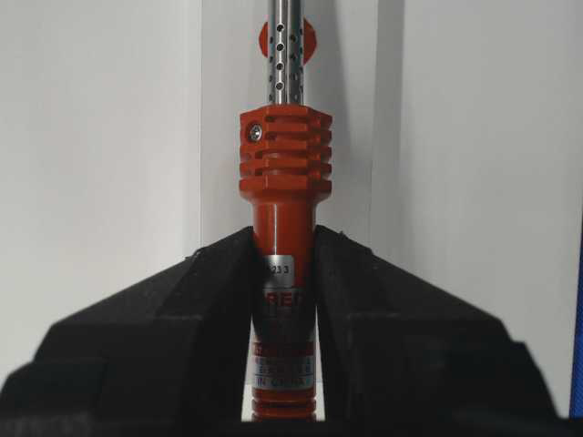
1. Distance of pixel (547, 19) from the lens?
206 millimeters
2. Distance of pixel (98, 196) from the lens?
196 millimeters
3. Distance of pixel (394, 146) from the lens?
204 millimeters
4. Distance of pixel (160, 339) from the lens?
74 millimeters
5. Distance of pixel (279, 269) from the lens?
146 millimeters
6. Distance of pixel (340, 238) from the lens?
141 millimeters
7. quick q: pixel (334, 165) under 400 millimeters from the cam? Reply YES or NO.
YES
